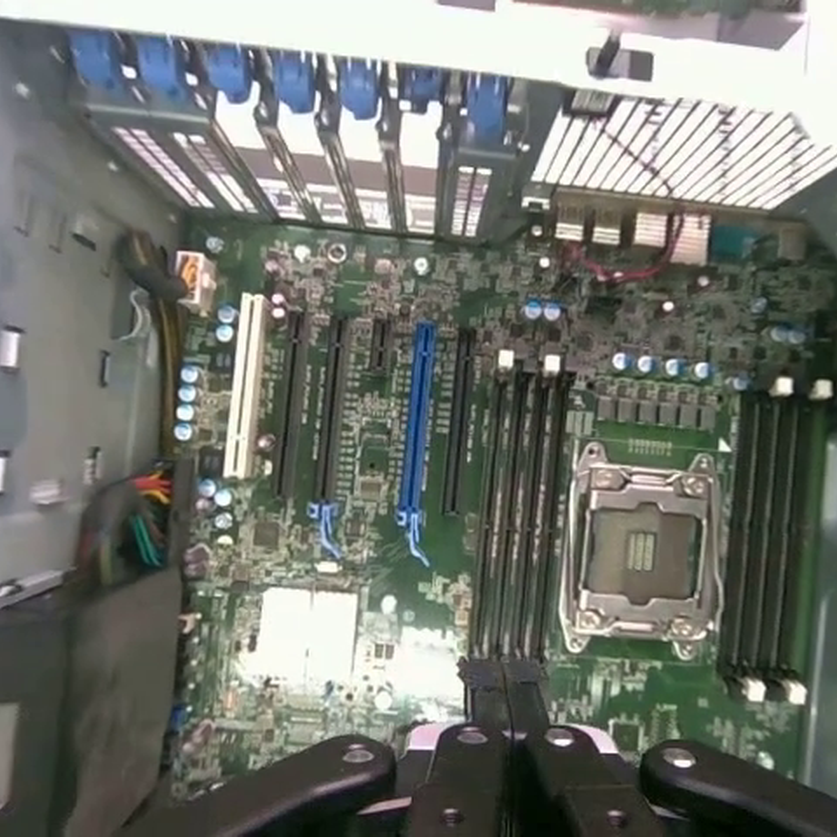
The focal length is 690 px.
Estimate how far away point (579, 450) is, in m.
0.338
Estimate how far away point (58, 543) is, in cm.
24.5
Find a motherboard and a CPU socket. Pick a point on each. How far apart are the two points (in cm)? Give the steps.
Motherboard: pixel (461, 452), depth ≈ 33.5 cm
CPU socket: pixel (639, 576), depth ≈ 33.7 cm
Offset across the image ≈ 10.7 cm
Depth offset = 33.7 - 33.5 = 0.2 cm
Straight-line distance = √(offset across the image² + depth offset²) = √(10.7² + 0.2²) = 10.7 cm
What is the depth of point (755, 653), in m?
0.341
